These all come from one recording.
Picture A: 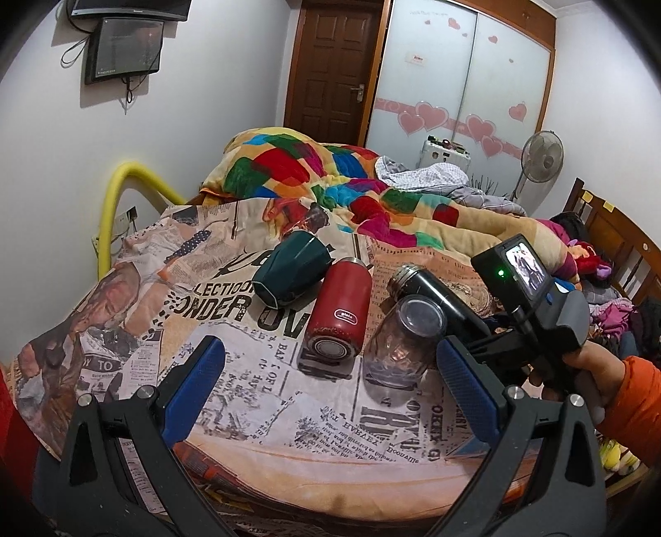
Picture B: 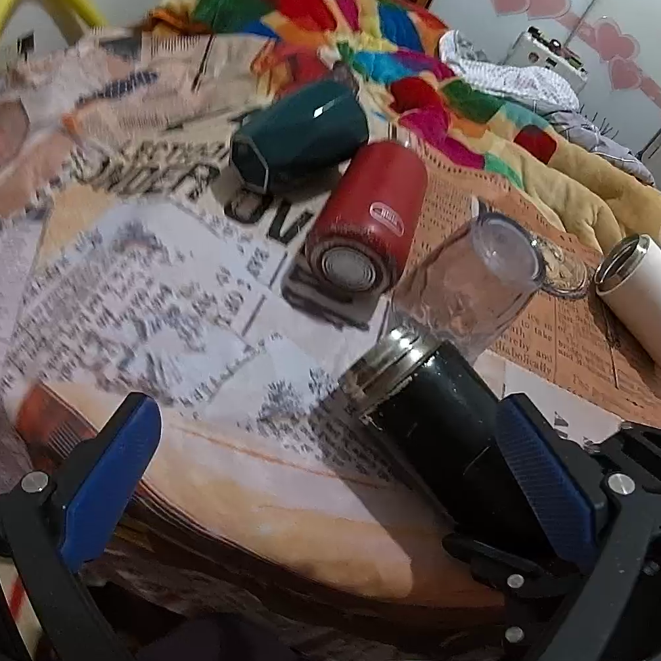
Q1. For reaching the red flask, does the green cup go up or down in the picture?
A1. down

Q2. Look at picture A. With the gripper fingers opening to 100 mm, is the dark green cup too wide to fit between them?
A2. no

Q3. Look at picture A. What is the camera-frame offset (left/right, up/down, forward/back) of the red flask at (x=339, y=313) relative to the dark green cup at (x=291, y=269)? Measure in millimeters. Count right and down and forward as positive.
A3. (53, 43, -44)

